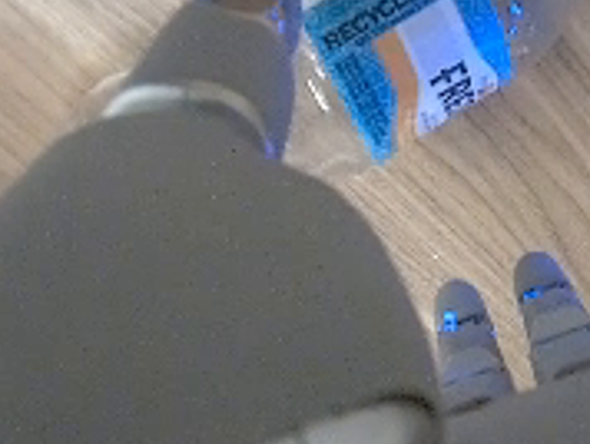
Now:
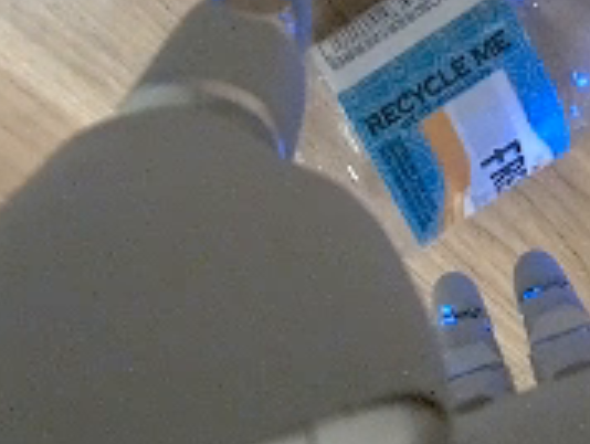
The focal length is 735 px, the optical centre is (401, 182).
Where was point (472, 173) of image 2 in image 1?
[421, 92]
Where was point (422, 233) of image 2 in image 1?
[377, 148]
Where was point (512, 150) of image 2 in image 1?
[458, 71]
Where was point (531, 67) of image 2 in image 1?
out of view
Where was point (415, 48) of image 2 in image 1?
out of view
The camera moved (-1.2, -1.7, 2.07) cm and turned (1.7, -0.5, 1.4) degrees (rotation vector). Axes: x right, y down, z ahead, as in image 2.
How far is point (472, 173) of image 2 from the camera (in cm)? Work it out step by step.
In image 1: (421, 92)
Lens distortion: small, but non-square pixels can throw off triangulation
Estimated depth: about 20.1 cm
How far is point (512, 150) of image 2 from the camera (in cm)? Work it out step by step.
In image 1: (458, 71)
Lens distortion: small, but non-square pixels can throw off triangulation
Estimated depth: about 20.1 cm
